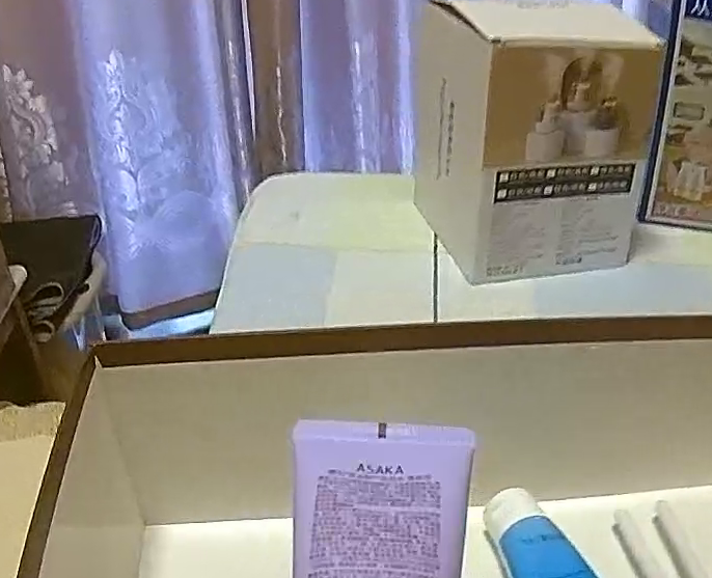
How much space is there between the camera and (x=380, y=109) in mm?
1529

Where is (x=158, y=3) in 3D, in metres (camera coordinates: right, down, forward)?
(-0.387, -0.576, 1.434)

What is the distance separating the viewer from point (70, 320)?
56.97 inches

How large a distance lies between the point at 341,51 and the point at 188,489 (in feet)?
4.04

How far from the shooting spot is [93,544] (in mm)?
288

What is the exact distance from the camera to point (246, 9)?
1.37m

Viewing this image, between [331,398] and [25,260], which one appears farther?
[25,260]

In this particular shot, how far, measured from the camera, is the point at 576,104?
49.4 centimetres

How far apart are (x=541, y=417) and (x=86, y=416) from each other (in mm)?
203

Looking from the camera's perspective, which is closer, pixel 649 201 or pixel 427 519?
pixel 427 519

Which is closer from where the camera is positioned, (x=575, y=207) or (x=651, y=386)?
(x=651, y=386)

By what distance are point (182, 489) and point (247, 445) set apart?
0.04 metres

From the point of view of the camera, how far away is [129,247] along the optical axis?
1.71 metres

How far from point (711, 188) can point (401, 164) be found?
3.374 feet

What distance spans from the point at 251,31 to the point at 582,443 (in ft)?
3.94

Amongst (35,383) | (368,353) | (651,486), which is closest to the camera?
(368,353)

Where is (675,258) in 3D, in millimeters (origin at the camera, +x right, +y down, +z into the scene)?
(258, -31, 594)

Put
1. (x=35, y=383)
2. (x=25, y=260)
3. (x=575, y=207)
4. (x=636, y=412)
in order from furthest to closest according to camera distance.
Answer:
(x=25, y=260), (x=35, y=383), (x=575, y=207), (x=636, y=412)

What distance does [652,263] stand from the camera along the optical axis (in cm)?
58.8

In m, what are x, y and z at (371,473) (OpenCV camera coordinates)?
(0.003, 0.041, 0.169)

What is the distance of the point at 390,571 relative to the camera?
150 mm

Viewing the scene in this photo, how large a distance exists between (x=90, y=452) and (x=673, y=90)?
1.661 feet

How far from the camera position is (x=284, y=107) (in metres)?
1.46
